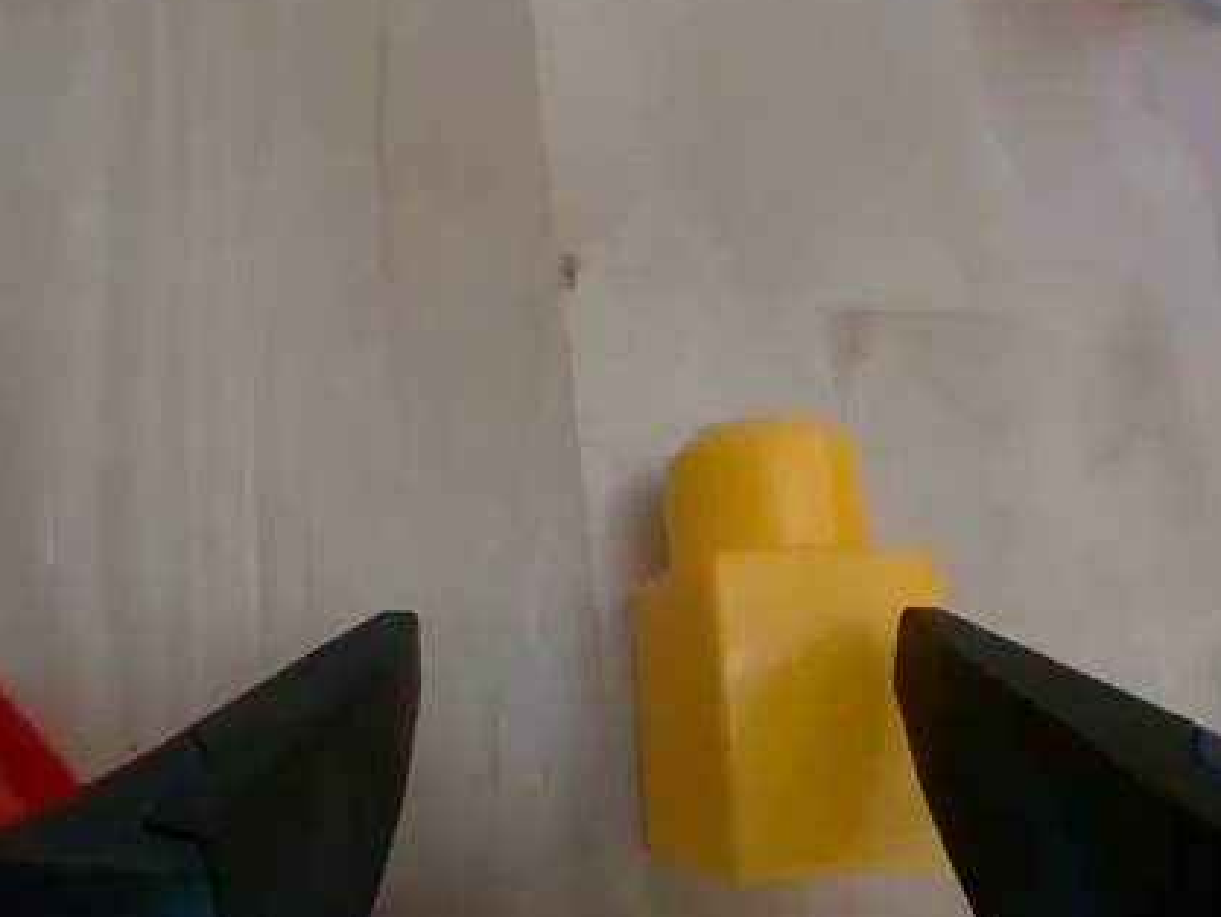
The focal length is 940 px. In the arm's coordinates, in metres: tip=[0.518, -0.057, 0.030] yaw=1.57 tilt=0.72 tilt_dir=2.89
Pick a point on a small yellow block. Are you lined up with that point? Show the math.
Small yellow block: pixel (775, 658)
Where the gripper would land if it went straight down: (595, 679)
Error right in the picture: about 0.015 m
Error up in the picture: about -0.001 m
Picture right, in the arm's axes = (cos(yaw), sin(yaw)) = (cos(1.57), sin(1.57)) = (0.001, 1.000)
Picture up, in the arm's axes = (-sin(yaw), cos(yaw)) = (-1.000, 0.001)
Move = error right * picture right + error up * picture up = 0.015 * (0.001, 1.000) + (-0.001) * (-1.000, 0.001) = (0.001, 0.015) m
New position = tip + move = (0.518, -0.057) + (0.001, 0.015) = (0.519, -0.042) m
Length of the move = sqrt(0.001^2 + 0.015^2) = 0.015 m
Lined up (within 0.02 m)? 0.015 < 0.02, so yes
